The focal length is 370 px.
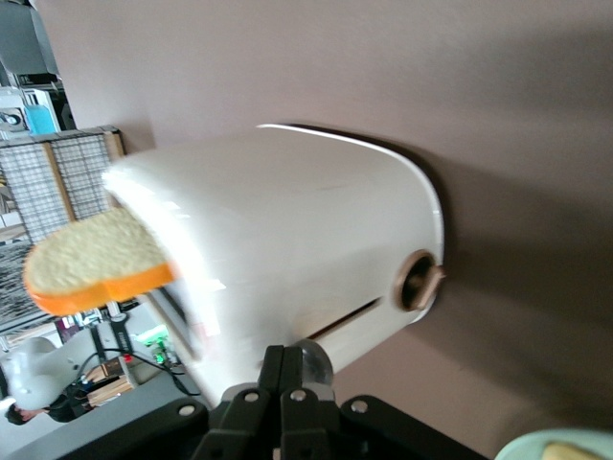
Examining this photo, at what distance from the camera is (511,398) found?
24.1 centimetres

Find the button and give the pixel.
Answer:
(308, 358)

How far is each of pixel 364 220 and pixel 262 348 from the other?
0.264 feet

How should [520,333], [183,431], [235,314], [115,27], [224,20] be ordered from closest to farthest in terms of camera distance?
[183,431]
[235,314]
[520,333]
[224,20]
[115,27]

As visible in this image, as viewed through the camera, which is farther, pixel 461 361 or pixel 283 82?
pixel 283 82

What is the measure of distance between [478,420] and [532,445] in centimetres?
4.9

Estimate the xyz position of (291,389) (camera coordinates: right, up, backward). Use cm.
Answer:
(-0.6, -4.9, -11.3)

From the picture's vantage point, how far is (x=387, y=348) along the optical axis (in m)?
0.329

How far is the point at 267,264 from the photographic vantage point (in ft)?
0.525

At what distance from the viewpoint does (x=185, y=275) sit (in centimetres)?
17.2

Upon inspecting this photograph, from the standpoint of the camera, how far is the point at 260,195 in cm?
18.2

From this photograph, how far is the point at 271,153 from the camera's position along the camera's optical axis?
0.240 m

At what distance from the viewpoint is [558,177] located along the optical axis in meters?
0.182

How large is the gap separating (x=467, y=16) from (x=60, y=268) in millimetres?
270

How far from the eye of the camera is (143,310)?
1.108 meters

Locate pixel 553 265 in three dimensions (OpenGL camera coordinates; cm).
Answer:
(13.0, -1.9, -19.6)

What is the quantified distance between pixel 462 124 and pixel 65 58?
55.20 inches

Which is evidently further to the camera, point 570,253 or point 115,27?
point 115,27
